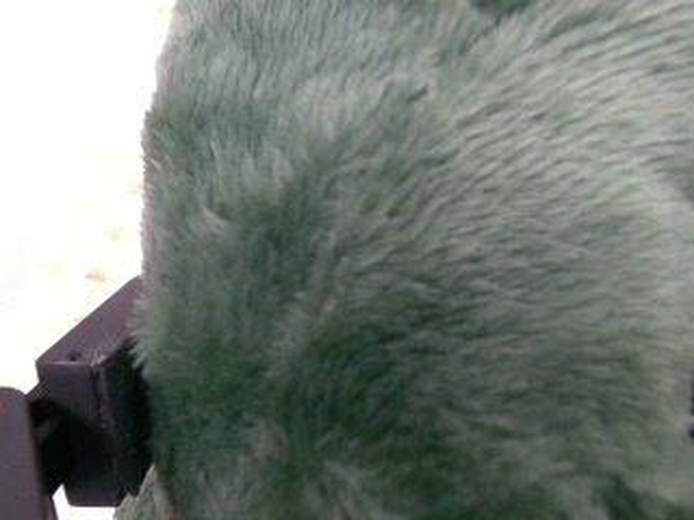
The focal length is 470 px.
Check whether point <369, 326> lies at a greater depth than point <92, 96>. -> No
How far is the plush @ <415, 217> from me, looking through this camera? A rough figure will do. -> It's roughly 5 cm from the lens.
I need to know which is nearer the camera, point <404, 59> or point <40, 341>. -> That's point <404, 59>.
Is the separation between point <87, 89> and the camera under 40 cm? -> Yes
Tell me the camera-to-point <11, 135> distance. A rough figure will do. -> I'd estimate 18 cm.
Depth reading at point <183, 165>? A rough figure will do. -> Roughly 6 cm.
